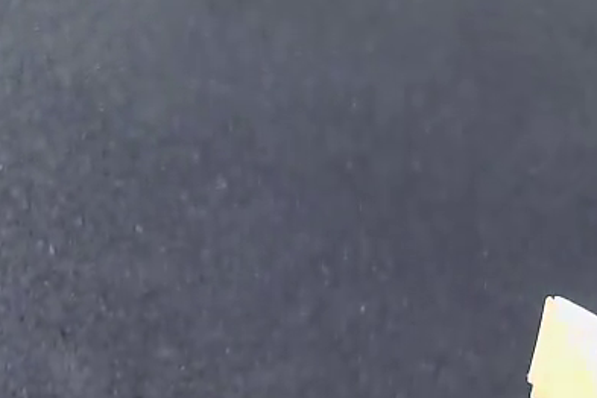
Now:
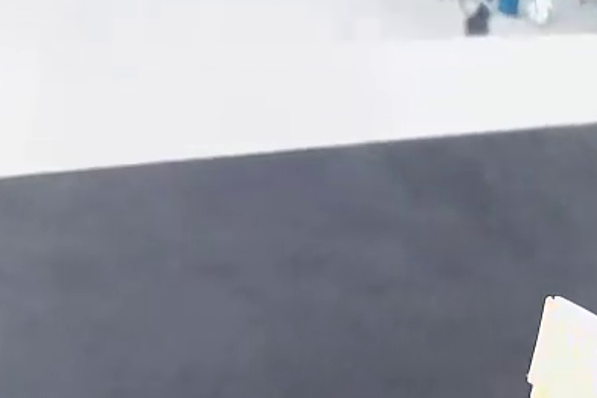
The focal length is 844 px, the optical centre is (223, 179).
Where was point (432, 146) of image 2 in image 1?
out of view
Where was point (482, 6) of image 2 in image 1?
out of view
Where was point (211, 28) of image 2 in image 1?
out of view
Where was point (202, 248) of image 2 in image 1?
out of view
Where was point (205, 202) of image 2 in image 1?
out of view
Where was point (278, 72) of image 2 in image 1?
out of view
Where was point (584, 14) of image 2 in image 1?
out of view
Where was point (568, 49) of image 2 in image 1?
out of view
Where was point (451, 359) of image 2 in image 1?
out of view
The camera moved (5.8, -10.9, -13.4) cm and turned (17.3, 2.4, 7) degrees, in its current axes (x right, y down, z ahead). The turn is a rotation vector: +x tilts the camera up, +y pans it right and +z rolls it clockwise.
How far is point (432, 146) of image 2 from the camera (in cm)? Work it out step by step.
In image 1: out of view, so can't triangulate
Depth: about 81.6 cm
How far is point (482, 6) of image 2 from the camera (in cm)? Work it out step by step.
In image 1: out of view, so can't triangulate
Depth: about 305.6 cm
